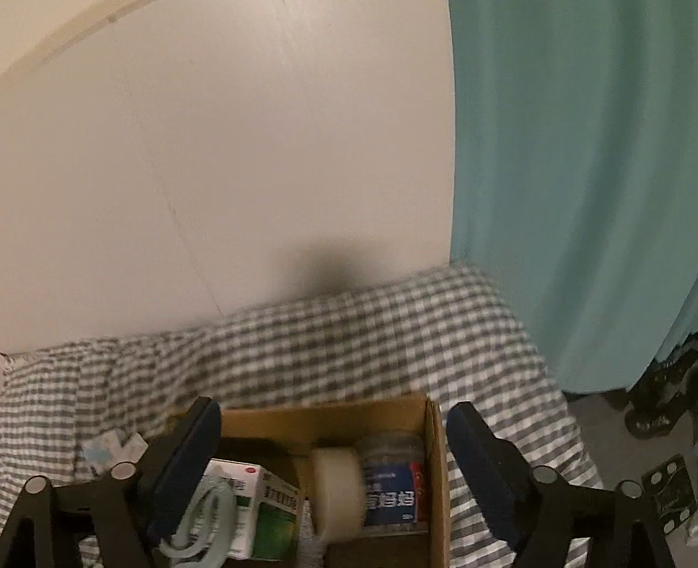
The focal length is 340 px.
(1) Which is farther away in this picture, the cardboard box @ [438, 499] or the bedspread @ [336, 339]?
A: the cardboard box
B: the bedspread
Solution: B
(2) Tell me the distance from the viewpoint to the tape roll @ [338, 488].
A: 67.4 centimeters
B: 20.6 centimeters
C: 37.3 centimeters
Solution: B
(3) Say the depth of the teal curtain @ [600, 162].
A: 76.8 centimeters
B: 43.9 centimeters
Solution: B
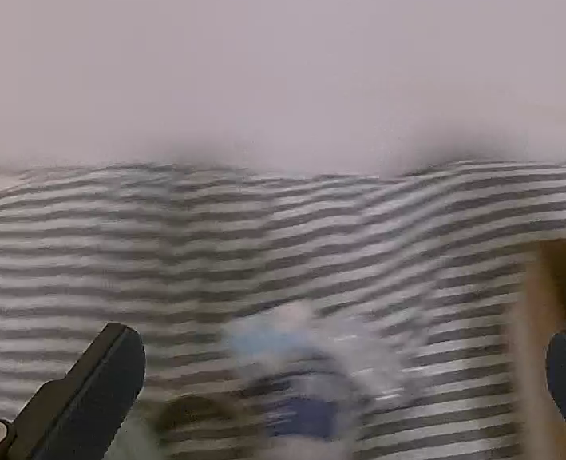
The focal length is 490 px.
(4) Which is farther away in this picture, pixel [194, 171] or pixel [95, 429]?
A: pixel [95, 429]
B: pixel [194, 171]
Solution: B
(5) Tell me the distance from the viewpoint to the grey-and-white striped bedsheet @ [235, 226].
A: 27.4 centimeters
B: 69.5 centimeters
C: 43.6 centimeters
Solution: C
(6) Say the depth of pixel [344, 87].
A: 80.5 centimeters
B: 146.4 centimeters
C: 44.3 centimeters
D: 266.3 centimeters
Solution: C
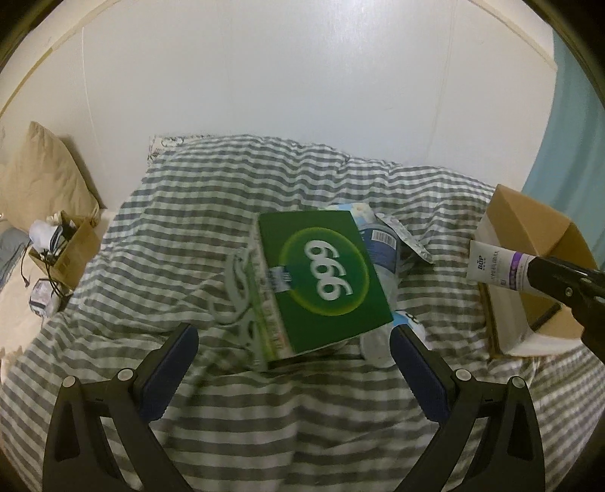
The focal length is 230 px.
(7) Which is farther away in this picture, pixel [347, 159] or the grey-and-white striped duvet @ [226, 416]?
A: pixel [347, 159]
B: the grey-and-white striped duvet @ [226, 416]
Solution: A
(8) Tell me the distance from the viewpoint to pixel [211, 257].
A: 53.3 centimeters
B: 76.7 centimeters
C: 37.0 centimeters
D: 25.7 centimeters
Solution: D
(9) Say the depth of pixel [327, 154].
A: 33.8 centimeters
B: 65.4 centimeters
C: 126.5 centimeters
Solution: A
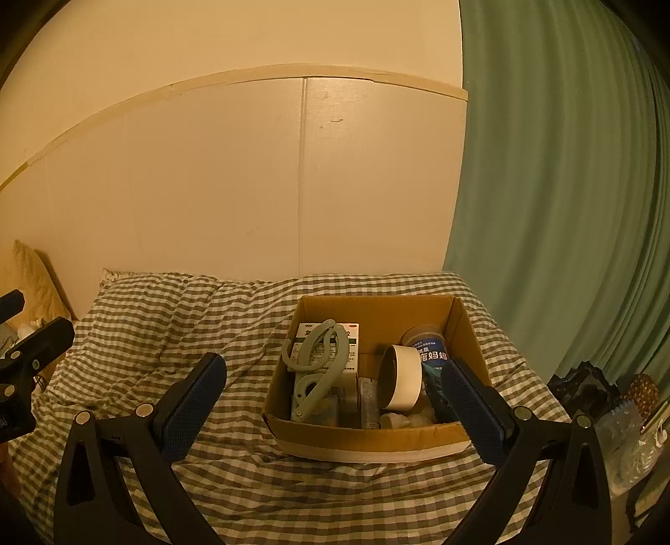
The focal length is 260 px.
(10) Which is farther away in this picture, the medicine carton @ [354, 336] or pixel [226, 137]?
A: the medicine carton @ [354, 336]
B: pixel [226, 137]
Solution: B
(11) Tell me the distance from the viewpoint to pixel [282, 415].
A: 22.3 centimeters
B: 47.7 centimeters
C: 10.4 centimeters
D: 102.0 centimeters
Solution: A
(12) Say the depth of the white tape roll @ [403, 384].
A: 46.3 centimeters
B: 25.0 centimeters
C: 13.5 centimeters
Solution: B
